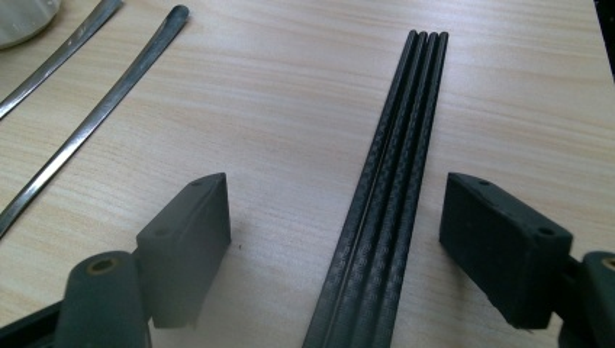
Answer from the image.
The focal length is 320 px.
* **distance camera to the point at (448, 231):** 9.1 cm
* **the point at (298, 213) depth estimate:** 10.9 cm
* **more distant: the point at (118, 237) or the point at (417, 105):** the point at (417, 105)
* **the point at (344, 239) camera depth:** 10.2 cm
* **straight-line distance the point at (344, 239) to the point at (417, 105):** 6.6 cm
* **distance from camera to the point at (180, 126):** 12.9 cm
